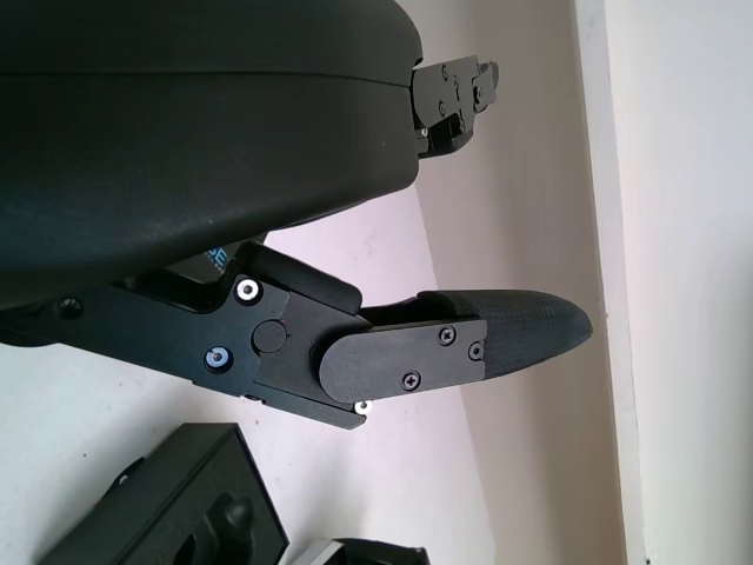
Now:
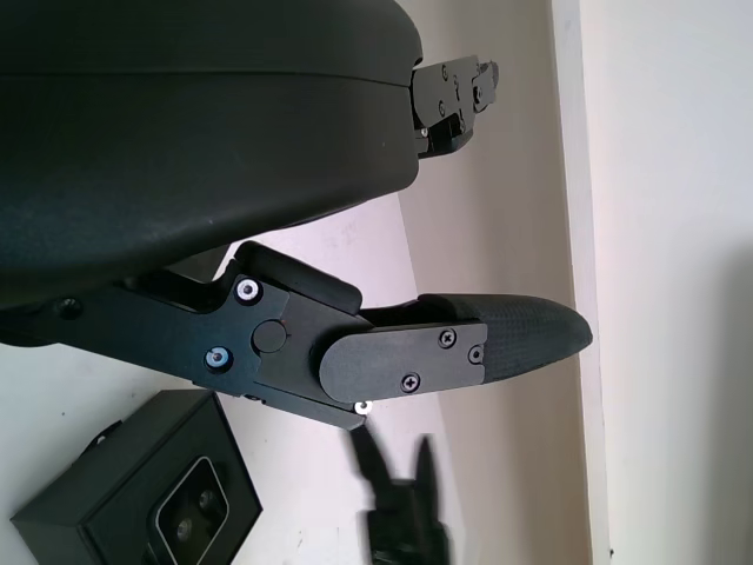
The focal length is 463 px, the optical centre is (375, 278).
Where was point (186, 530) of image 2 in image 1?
out of view
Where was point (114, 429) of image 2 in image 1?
[136, 466]
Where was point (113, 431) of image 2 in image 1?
[135, 469]
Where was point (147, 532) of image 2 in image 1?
out of view
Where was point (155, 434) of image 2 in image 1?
[178, 474]
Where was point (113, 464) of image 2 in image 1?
[135, 507]
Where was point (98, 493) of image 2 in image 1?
[120, 542]
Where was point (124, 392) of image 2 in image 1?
[145, 428]
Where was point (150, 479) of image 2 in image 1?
[173, 523]
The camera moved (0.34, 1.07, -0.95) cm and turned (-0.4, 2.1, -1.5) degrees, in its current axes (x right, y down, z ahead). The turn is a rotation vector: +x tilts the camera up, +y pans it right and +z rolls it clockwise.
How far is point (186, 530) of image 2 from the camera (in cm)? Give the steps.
Match in image 1: out of view, so can't triangulate
Estimated depth ≈ 20.3 cm
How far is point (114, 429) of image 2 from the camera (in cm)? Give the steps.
Match in image 1: (136, 466)
Lens distortion: small
With the camera's turn undone = (136, 466) rotated by (0.4, -2.1, 1.5) degrees = (110, 459)
Shift in y = 459 - 429 = 30 px
Pixels from centre = 459 - 278 = 181 px
Depth = (focal length * move down - pixels from centre * move ahead) / shift = (463 * 1.07 - 181 * (-0.95)) / 30 = (495.41 - (-171.95)) / 30 = 667.36 / 30 = 22.2 cm
